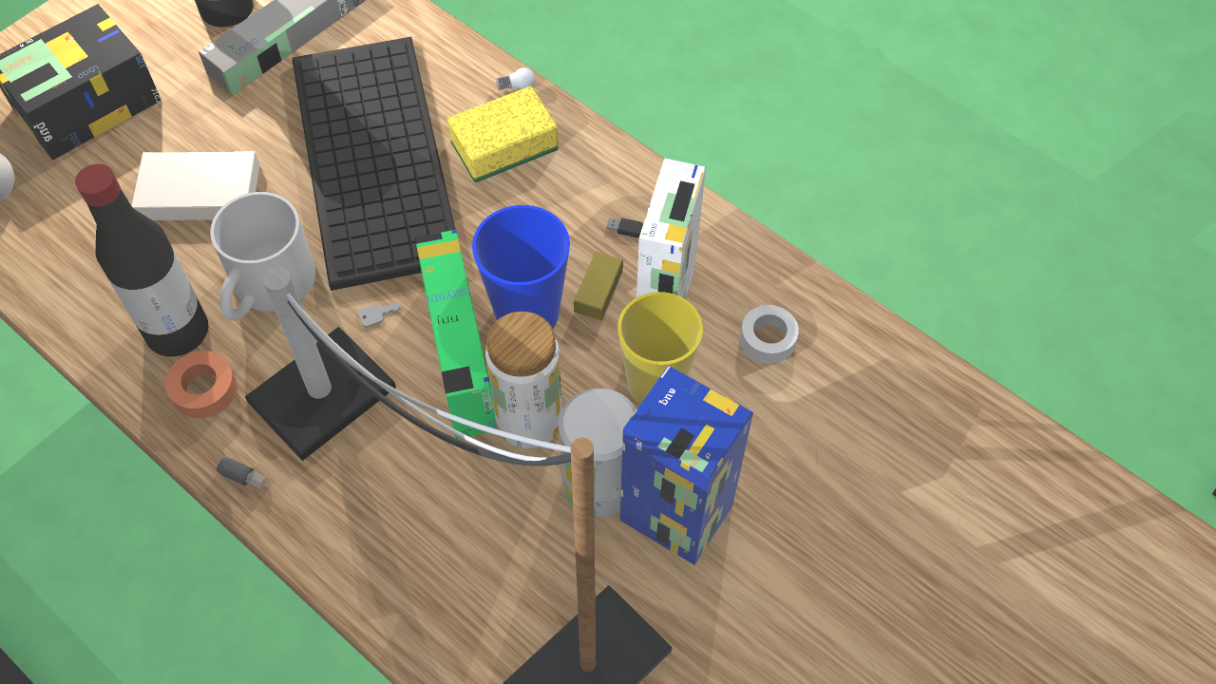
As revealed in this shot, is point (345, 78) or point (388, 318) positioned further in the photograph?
point (345, 78)

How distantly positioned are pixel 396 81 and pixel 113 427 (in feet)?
2.680

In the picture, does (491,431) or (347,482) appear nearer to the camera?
(491,431)

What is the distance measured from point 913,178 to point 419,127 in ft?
3.455

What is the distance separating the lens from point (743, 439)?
1.001 meters

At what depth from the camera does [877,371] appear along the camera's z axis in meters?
1.203

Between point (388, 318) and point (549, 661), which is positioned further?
point (388, 318)

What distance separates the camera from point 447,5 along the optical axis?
2.311 metres

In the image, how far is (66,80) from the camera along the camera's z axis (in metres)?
1.286

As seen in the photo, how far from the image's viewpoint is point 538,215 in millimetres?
1160

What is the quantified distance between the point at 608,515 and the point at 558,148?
41.5cm

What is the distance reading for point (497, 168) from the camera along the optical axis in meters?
1.311

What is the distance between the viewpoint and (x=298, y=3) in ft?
4.564

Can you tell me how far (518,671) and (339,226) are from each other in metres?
0.480

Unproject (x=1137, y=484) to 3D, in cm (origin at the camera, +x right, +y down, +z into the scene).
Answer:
(47.1, 12.6, 114.5)

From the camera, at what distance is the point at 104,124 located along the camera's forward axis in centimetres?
133.8

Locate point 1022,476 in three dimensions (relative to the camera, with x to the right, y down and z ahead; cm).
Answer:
(37.0, 12.0, 114.9)
